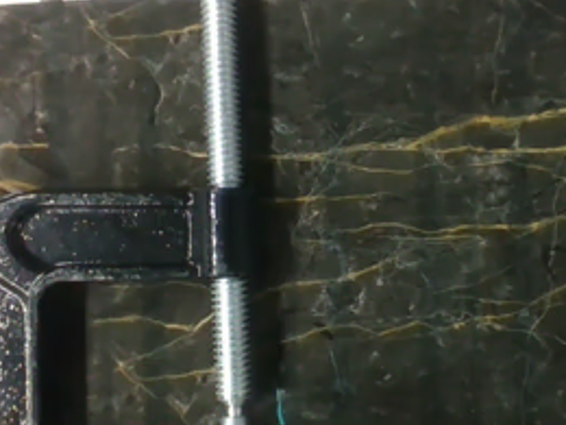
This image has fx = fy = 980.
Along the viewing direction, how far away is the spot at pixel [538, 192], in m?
Approximately 0.403 metres.
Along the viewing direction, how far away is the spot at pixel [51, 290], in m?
Approximately 0.405 metres.
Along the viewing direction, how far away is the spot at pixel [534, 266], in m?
Approximately 0.403 metres.
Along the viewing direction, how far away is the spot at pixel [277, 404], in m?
Approximately 0.406 metres.
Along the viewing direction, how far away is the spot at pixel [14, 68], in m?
Approximately 0.416 metres.
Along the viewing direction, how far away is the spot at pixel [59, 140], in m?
Approximately 0.414 metres.
